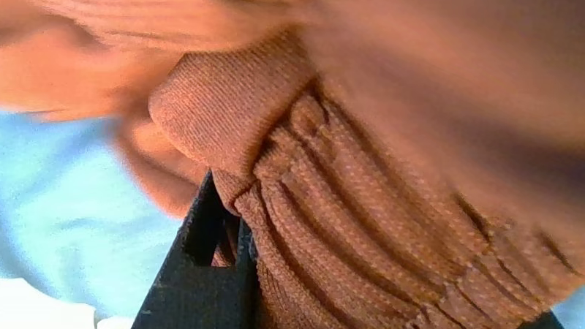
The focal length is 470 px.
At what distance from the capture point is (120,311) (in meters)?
0.367

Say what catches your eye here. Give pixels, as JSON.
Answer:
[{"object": "gathered waistband", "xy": [371, 243]}]

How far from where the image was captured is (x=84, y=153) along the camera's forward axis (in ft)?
1.022

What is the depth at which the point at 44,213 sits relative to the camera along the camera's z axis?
0.342m

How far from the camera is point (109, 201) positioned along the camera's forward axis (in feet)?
1.049

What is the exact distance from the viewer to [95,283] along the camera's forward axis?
1.171 ft
